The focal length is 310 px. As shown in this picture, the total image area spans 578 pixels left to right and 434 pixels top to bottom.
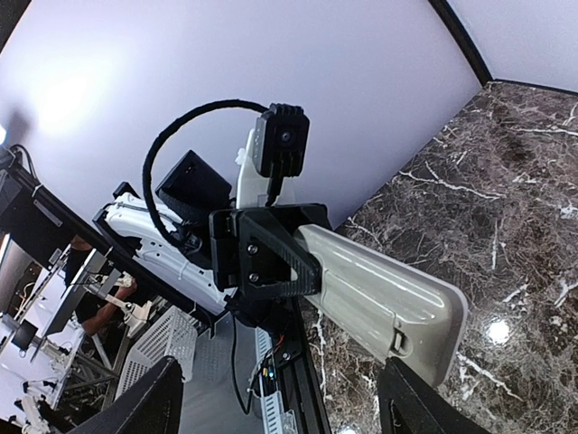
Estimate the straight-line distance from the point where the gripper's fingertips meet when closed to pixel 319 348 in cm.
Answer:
45.8

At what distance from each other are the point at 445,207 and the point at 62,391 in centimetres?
364.1

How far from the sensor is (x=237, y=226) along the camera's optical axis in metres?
0.226

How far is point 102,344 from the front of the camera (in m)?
2.969

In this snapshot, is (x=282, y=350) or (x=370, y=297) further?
(x=282, y=350)

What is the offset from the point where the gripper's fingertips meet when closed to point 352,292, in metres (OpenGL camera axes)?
(0.034, 0.016, -0.050)

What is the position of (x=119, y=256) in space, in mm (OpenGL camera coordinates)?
(-412, -98, -717)

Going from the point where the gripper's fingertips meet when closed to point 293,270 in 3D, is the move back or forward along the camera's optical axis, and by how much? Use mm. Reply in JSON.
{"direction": "forward", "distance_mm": 105}

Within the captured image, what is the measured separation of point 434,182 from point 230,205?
437mm

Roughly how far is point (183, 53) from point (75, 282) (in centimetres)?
70.1

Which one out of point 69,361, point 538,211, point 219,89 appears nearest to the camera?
point 538,211

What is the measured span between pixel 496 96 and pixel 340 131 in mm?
384

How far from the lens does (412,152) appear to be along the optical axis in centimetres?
71.3

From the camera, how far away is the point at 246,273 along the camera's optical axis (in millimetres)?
223

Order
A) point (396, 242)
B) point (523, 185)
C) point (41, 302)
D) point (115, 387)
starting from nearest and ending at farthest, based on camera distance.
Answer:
point (523, 185), point (396, 242), point (115, 387), point (41, 302)

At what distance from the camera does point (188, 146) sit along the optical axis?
643 millimetres

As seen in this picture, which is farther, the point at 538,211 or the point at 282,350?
the point at 282,350

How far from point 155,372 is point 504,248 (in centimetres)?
45.2

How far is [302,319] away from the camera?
1.959ft

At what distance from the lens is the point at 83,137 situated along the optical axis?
594mm

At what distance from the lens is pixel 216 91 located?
60.3 cm

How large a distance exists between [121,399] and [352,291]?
0.111 metres

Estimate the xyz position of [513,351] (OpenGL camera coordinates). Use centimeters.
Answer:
(27.0, -15.5, -26.6)

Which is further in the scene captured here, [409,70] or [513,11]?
[409,70]

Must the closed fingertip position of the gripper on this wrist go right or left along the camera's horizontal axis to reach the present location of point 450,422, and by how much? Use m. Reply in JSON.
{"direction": "right", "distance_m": 0.039}

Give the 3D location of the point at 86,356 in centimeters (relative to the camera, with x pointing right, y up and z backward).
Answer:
(-221.8, -158.2, -281.1)

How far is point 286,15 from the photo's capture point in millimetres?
554
